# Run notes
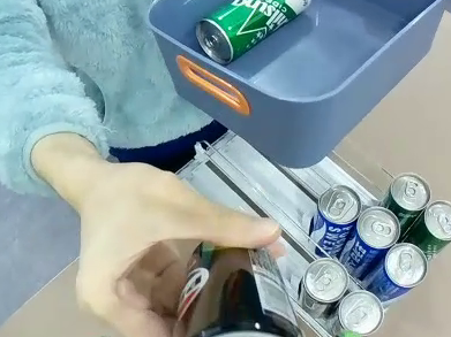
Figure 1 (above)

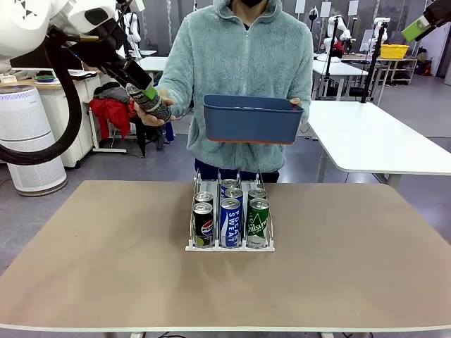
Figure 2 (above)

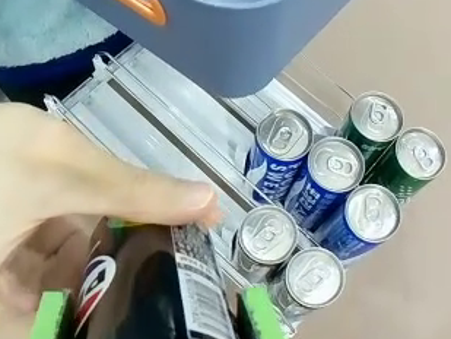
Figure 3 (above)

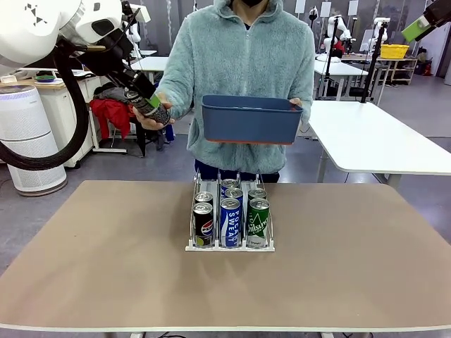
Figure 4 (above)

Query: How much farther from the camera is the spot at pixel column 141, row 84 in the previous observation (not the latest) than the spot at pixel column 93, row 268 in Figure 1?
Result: 41.5 cm
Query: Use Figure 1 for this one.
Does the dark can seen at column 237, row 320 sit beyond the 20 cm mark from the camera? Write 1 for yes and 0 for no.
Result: 0
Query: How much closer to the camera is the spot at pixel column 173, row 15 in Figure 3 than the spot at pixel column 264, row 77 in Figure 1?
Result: 12.0 cm
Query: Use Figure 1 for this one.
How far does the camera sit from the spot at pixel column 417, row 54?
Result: approximately 37.1 cm
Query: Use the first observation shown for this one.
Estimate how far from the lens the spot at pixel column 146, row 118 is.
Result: approximately 62.1 cm
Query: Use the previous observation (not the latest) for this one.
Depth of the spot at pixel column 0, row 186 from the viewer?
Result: approximately 18.1 cm
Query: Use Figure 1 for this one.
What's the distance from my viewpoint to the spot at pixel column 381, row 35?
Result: approximately 42.4 cm
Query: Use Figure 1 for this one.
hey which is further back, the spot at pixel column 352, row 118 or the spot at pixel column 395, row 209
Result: the spot at pixel column 395, row 209
